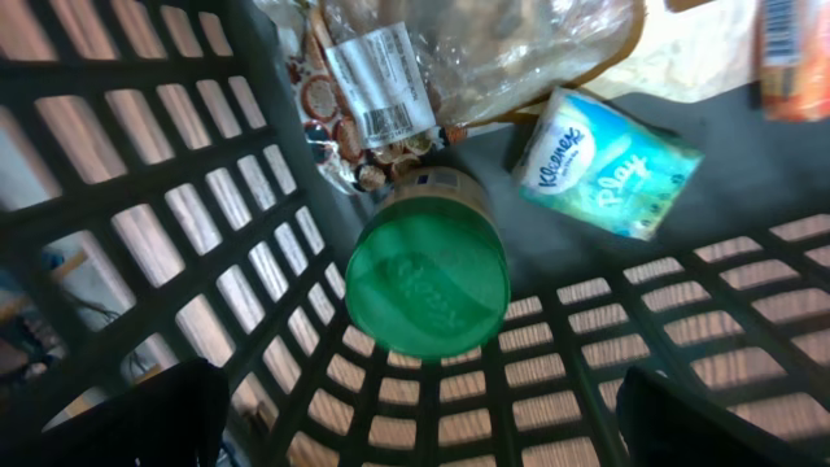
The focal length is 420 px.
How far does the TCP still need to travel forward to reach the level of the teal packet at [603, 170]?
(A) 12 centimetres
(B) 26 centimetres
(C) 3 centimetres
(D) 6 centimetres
(A) 12 centimetres

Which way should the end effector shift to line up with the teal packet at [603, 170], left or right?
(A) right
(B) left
(A) right

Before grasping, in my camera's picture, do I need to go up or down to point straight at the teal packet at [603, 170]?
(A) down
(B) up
(B) up

